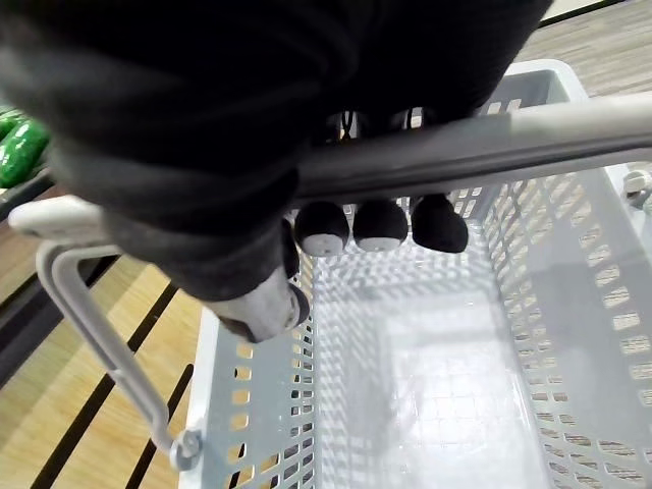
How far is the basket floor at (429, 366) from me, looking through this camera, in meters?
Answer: 0.322 meters
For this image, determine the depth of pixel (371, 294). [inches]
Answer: 14.4 inches
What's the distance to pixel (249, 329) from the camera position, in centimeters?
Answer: 8.6 centimeters
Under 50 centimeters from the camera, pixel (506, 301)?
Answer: yep
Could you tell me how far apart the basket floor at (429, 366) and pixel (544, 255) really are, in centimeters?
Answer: 15.3 centimeters
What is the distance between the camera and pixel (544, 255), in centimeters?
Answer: 24.4 centimeters
